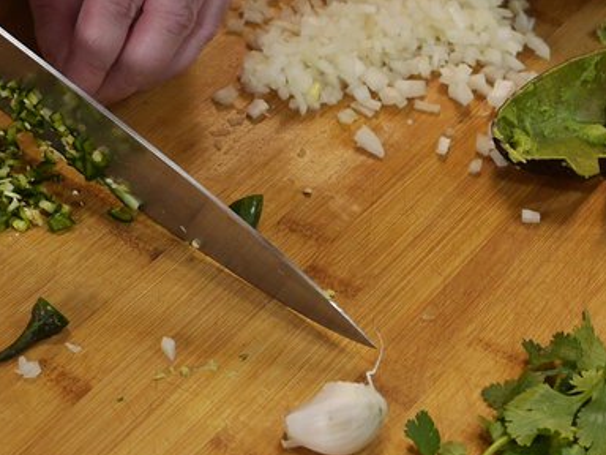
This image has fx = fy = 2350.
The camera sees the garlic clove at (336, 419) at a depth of 78.8 cm.
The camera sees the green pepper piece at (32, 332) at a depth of 82.5 cm.
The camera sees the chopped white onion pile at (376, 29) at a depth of 96.2 cm.
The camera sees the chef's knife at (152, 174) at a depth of 85.5 cm.
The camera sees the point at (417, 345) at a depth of 83.8 cm.
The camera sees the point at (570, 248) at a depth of 88.0 cm.
